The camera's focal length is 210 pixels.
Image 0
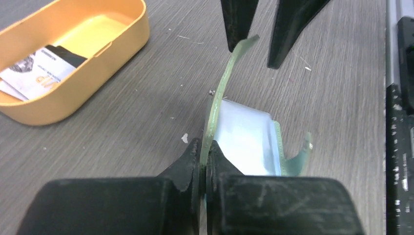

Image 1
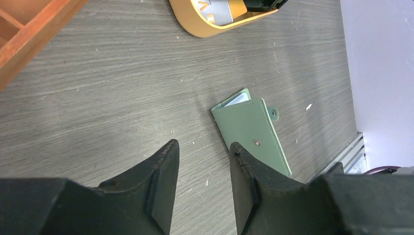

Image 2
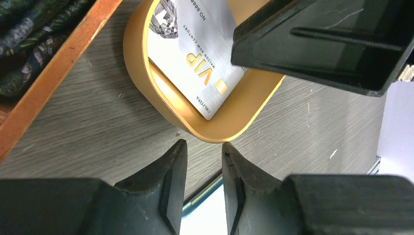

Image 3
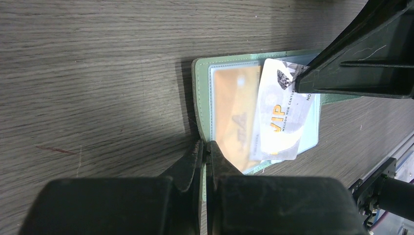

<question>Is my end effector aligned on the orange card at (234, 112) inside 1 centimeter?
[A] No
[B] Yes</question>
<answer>[A] No</answer>
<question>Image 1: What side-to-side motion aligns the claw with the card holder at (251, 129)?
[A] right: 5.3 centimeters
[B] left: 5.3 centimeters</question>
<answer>[A] right: 5.3 centimeters</answer>
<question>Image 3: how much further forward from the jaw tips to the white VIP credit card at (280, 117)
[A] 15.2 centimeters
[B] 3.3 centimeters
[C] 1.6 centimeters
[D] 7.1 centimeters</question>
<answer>[B] 3.3 centimeters</answer>
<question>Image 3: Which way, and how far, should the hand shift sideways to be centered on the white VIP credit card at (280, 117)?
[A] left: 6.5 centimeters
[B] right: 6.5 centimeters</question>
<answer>[B] right: 6.5 centimeters</answer>
